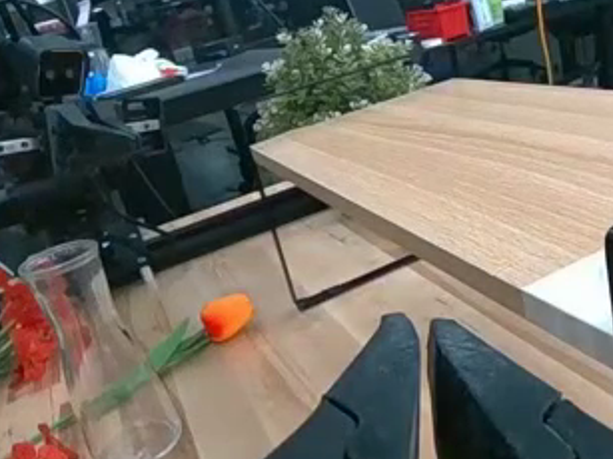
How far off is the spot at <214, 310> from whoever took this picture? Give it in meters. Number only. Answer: 0.549
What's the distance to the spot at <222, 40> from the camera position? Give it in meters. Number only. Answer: 1.672
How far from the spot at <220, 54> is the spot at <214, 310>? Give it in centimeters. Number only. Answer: 120.4
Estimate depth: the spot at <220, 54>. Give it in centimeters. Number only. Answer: 163.5
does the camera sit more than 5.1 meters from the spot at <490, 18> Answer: No
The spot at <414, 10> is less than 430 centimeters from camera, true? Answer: Yes
